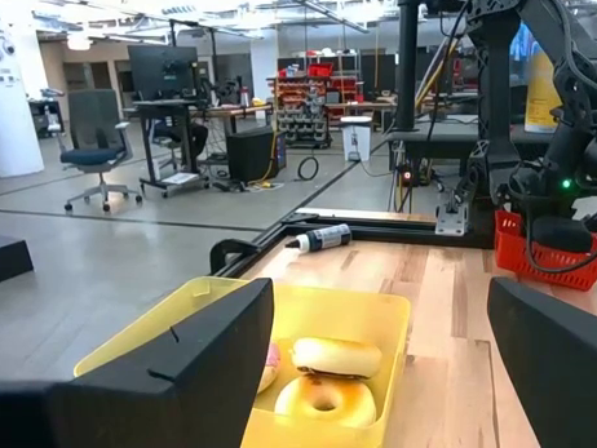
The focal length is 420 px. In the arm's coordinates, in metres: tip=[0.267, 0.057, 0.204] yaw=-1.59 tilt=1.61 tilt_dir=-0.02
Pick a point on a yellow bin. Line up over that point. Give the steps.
Yellow bin: at (363, 318)
Going straight down, the gripper lands: below the image
Error right in the image: about -0.002 m
Error up in the image: about 0.297 m
Image right, in the arm's axes = (cos(yaw), sin(yaw)) = (cos(-1.59), sin(-1.59)) = (-0.019, -1.000)
Image up, in the arm's axes = (-sin(yaw), cos(yaw)) = (1.000, -0.019)
Move = error right * image right + error up * image up = -0.002 * (-0.019, -1.000) + 0.297 * (1.000, -0.019) = (0.297, -0.004) m
Target = tip + move = (0.267, 0.057) + (0.297, -0.004) = (0.564, 0.053) m
Length of the move = sqrt(0.297^2 + (-0.004)^2) = 0.297 m
Lined up before the move (within 0.02 m)? 0.297 >= 0.02, so no
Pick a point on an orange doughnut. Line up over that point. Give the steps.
Orange doughnut: at (326, 398)
Going straight down, the gripper lands: below the image
Error right in the image: about -0.037 m
Error up in the image: about 0.188 m
Image right, in the arm's axes = (cos(yaw), sin(yaw)) = (cos(-1.59), sin(-1.59)) = (-0.019, -1.000)
Image up, in the arm's axes = (-sin(yaw), cos(yaw)) = (1.000, -0.019)
Move = error right * image right + error up * image up = -0.037 * (-0.019, -1.000) + 0.188 * (1.000, -0.019) = (0.189, 0.033) m
Target = tip + move = (0.267, 0.057) + (0.189, 0.033) = (0.456, 0.090) m
Length of the move = sqrt(0.189^2 + 0.033^2) = 0.192 m
Lined up before the move (within 0.02 m)? 0.192 >= 0.02, so no
